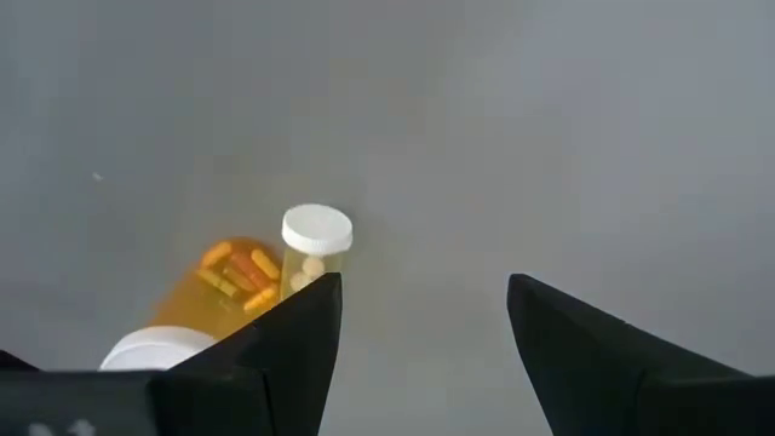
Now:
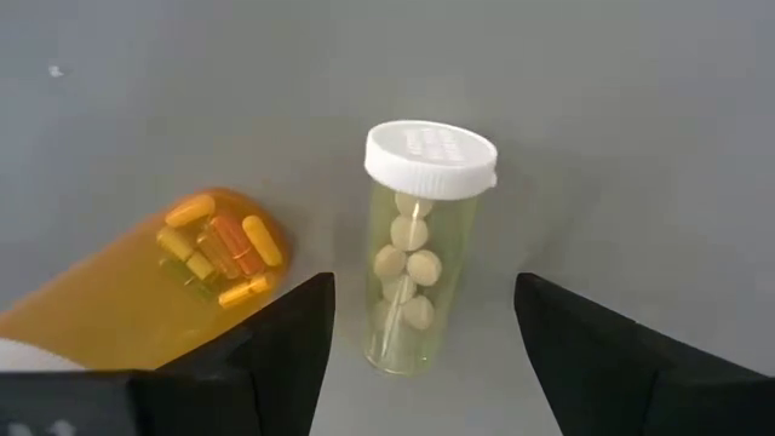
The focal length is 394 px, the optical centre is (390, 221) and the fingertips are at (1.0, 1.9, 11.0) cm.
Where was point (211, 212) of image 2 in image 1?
[229, 252]
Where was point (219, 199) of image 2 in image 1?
[233, 243]
